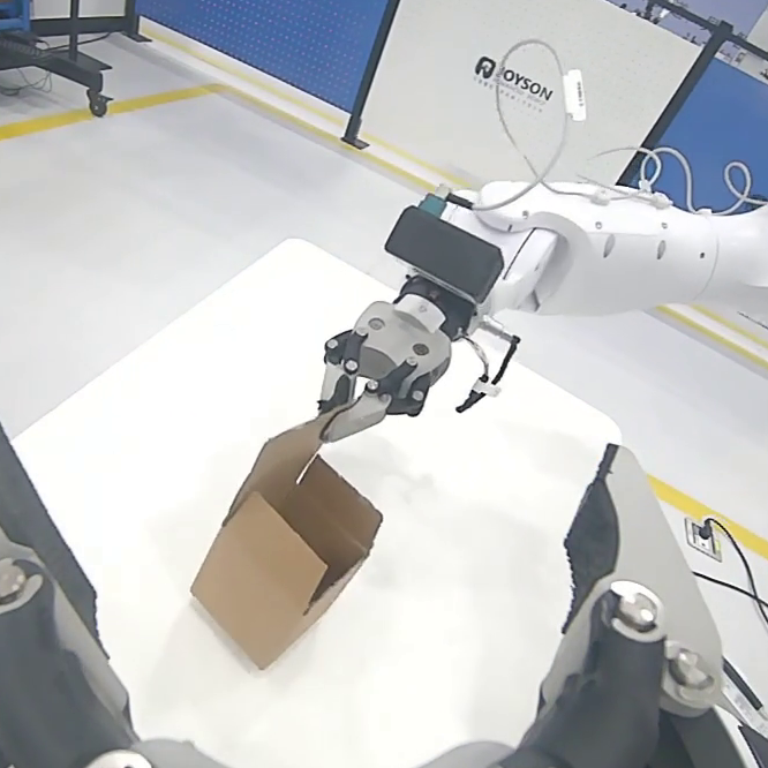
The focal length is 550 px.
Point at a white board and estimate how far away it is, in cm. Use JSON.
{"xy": [471, 0], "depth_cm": 252.0}
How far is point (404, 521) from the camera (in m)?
0.56
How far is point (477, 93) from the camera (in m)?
2.75
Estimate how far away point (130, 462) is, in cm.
48.8
